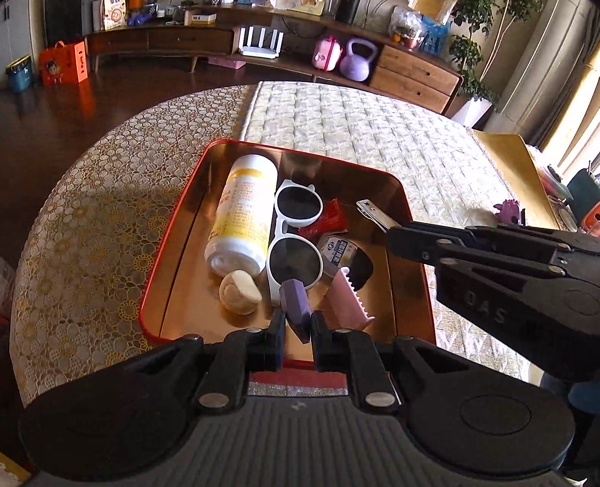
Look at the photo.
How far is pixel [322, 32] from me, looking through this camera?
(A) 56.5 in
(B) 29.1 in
A

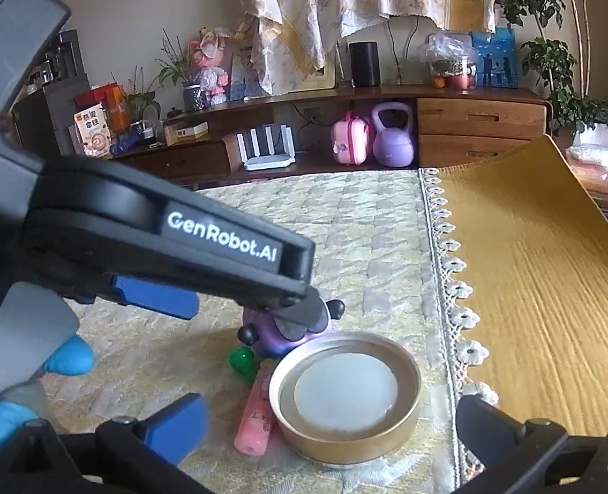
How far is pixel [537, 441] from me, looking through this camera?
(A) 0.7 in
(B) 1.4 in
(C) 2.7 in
C

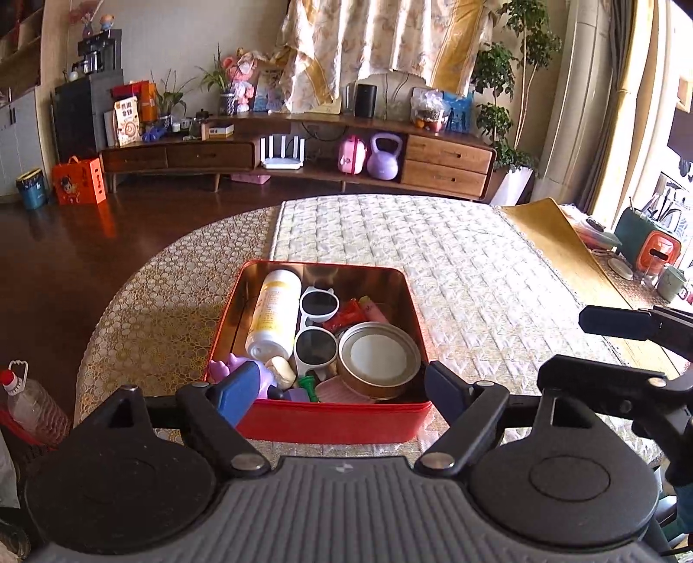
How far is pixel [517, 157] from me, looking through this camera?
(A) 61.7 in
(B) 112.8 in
A

